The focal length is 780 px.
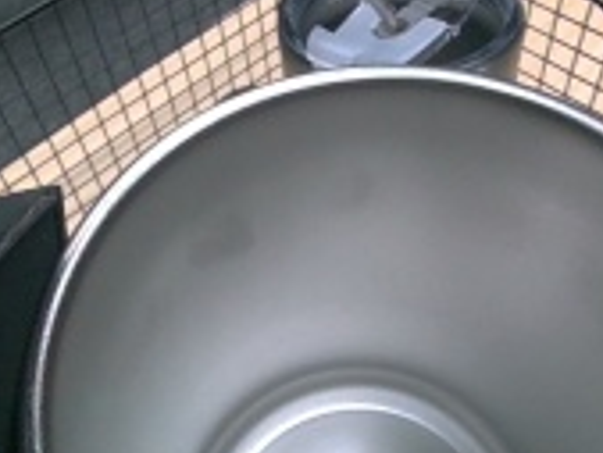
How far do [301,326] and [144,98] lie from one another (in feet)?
1.360

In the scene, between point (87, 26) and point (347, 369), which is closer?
point (347, 369)

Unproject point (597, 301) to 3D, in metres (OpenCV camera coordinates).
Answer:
(0.040, 0.010, 0.102)

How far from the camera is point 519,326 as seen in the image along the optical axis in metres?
0.113

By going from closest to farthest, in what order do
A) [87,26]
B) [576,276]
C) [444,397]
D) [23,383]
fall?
[23,383], [576,276], [444,397], [87,26]

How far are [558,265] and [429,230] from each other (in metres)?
0.019

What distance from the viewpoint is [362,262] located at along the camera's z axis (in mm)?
117

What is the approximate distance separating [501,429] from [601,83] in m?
0.411

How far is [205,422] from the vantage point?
0.114m

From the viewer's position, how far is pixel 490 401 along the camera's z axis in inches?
4.72

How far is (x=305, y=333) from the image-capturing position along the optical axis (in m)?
0.121

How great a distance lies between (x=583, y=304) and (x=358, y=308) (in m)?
0.034

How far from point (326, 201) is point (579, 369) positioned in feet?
0.139

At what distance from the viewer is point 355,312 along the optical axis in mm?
121

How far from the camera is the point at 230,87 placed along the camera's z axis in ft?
1.685

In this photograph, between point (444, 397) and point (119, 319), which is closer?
point (119, 319)

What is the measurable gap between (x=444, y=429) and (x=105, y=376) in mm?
56

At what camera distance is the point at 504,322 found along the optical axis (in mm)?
115

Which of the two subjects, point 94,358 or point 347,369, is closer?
point 94,358

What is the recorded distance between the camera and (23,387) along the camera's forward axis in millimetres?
83

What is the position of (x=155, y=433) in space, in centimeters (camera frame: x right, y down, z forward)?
(-1.9, 2.7, 10.4)

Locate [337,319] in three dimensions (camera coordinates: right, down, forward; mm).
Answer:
(6, 14, 122)

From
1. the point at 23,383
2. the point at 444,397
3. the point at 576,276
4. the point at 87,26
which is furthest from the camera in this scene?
the point at 87,26
